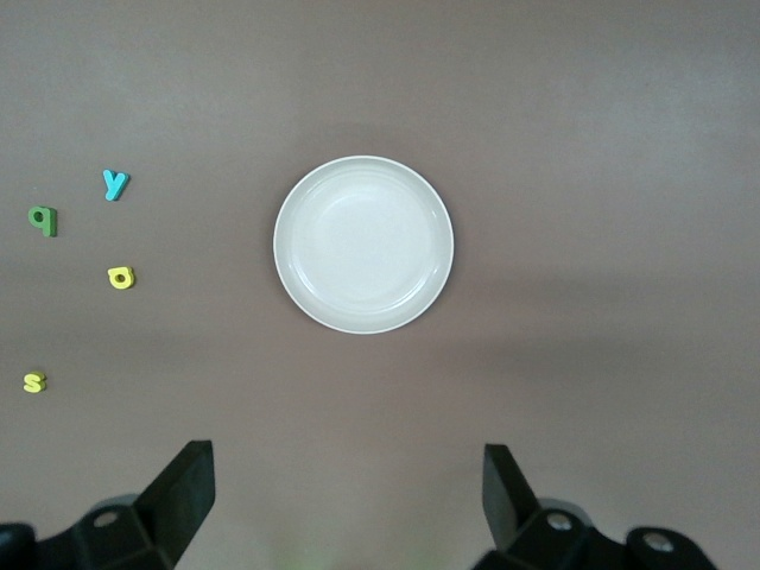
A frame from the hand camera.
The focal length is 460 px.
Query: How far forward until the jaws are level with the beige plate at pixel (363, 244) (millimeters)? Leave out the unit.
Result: 373
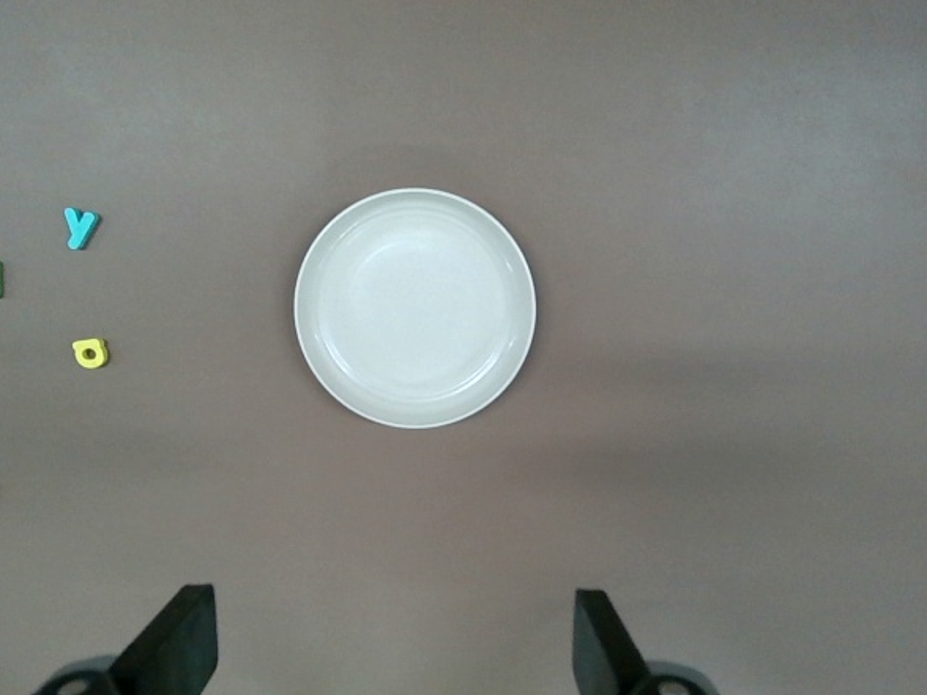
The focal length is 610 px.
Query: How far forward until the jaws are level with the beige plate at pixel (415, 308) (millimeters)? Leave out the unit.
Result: 369
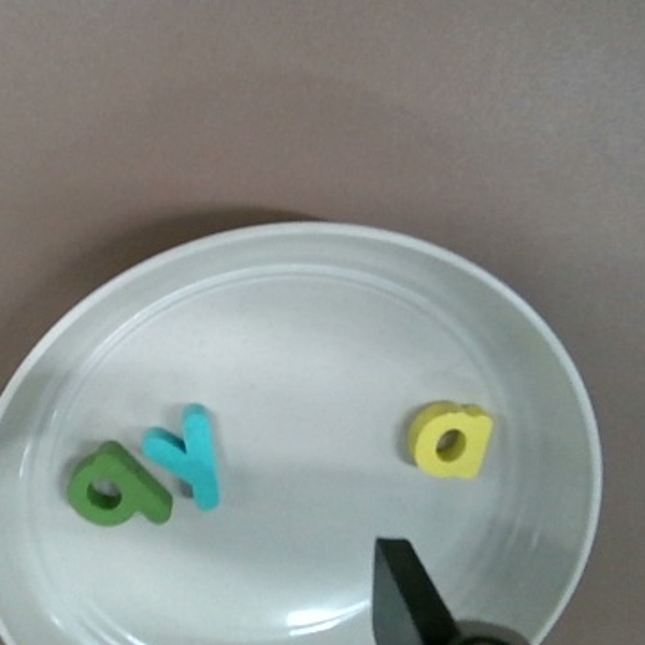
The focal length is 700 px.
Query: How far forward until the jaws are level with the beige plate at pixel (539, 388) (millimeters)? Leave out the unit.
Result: 57
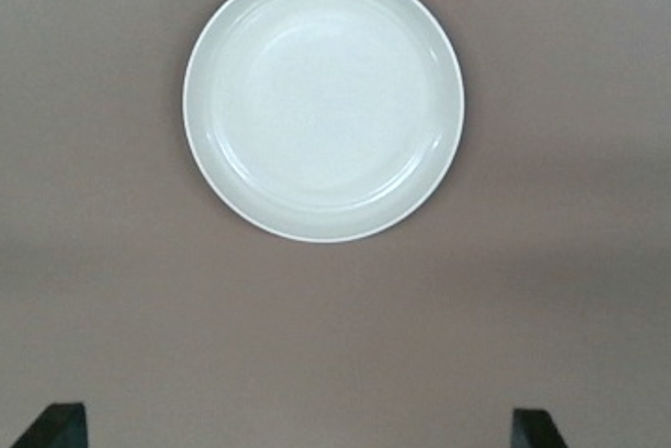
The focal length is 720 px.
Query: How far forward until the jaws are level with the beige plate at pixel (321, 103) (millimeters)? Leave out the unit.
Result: 375
